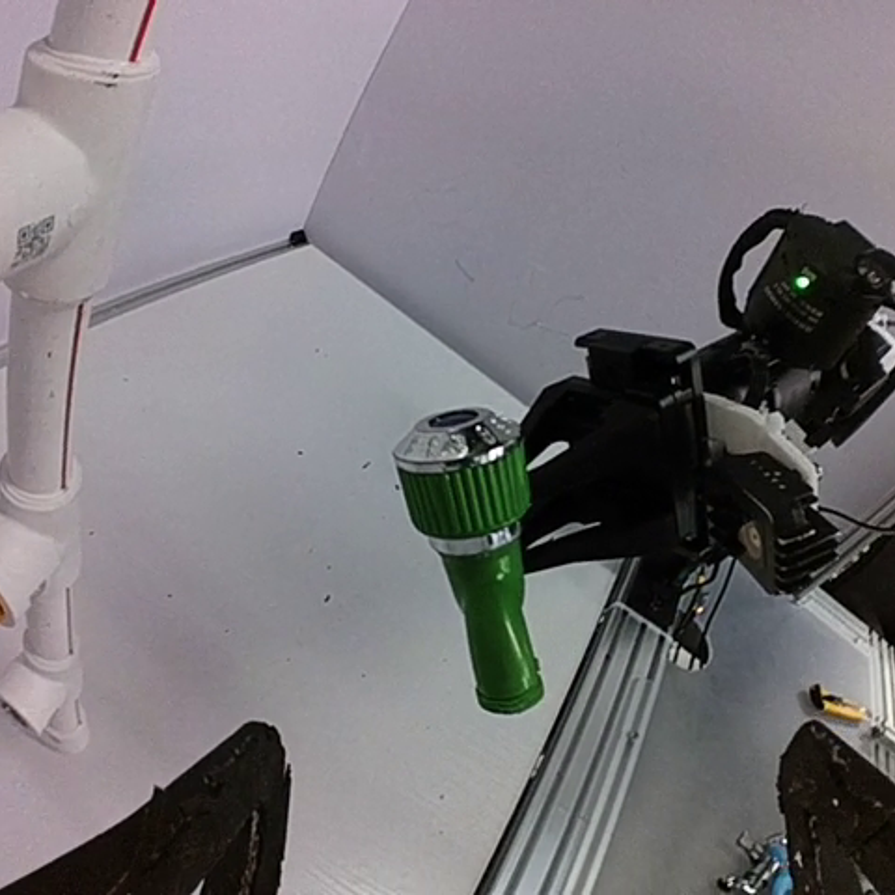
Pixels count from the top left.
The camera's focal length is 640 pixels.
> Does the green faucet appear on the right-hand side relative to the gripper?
No.
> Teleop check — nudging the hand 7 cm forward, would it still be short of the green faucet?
Yes.
